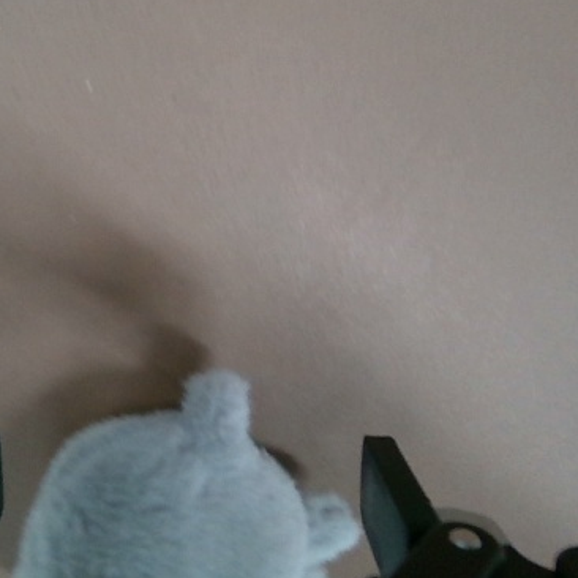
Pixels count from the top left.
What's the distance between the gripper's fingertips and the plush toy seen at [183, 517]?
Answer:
0.012 m from the fingertips.
